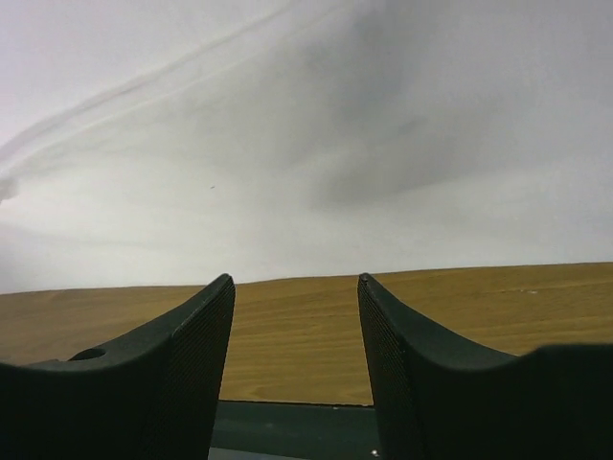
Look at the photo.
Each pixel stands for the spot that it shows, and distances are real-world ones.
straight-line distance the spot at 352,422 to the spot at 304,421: 0.056 m
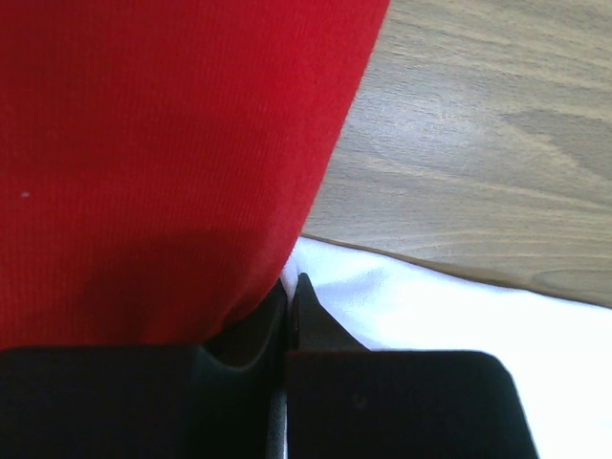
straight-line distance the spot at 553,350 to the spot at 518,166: 0.118 m
